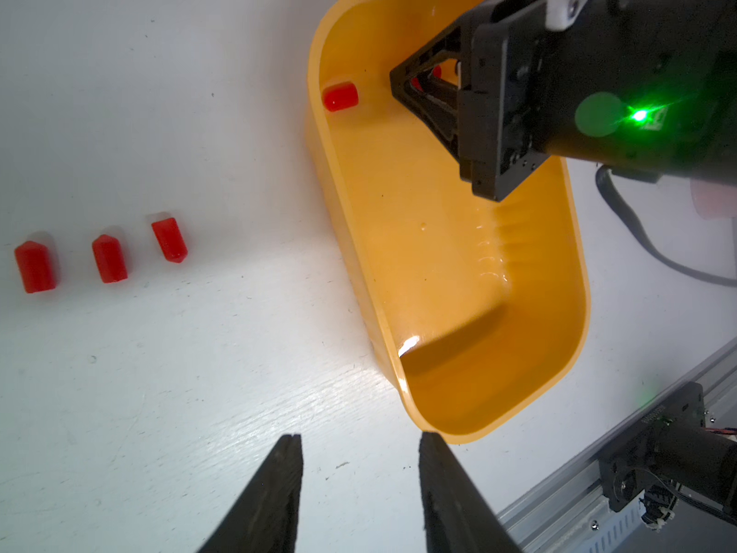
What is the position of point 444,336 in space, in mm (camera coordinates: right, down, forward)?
(62, 46, 255)

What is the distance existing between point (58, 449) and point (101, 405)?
0.028m

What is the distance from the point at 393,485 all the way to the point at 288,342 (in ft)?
0.460

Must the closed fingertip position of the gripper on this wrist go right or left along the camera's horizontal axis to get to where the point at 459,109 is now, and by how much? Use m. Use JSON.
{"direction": "right", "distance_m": 0.040}

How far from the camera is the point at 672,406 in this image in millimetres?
388

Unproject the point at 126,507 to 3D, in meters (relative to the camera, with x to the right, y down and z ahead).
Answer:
(-0.141, 0.126, 0.178)

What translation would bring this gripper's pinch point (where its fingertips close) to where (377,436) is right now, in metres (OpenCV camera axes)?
(0.008, 0.066, 0.144)

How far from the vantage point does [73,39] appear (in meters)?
0.158

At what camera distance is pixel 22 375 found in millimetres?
157

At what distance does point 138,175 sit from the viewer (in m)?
0.172

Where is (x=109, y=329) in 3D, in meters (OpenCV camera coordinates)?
(-0.145, 0.028, 0.171)

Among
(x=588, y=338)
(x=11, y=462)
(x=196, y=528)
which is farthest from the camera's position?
(x=588, y=338)

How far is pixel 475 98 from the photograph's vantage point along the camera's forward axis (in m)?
0.123

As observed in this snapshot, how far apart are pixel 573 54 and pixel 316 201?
15.1 centimetres

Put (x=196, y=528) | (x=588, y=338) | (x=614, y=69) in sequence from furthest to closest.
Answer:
(x=588, y=338)
(x=196, y=528)
(x=614, y=69)

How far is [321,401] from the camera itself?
0.725ft

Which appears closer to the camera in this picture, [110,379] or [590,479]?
[110,379]

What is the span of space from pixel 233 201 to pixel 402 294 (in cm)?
13.3

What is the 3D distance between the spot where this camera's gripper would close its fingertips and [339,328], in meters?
0.130

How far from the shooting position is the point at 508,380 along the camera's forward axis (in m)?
0.232

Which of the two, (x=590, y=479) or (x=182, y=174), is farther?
(x=590, y=479)

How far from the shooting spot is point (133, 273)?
174 millimetres

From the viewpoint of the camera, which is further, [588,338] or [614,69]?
[588,338]

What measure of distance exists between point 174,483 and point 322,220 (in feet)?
0.587

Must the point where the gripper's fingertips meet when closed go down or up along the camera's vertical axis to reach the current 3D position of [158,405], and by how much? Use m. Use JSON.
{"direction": "down", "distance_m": 0.022}

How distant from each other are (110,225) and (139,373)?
8.0cm

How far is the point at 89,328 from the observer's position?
0.167 meters
